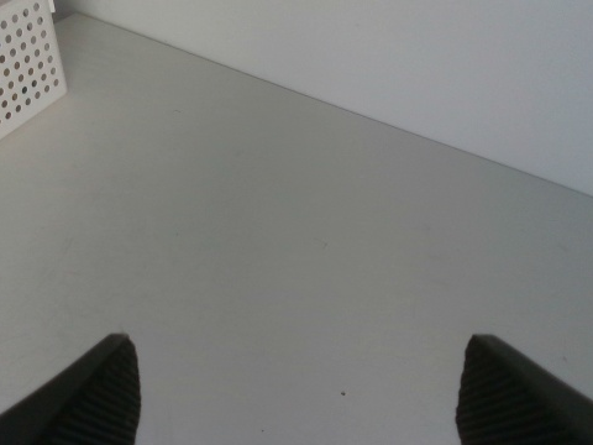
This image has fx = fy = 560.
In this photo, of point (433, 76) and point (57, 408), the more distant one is point (433, 76).
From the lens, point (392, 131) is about 68 centimetres away.
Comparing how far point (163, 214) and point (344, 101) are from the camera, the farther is point (344, 101).
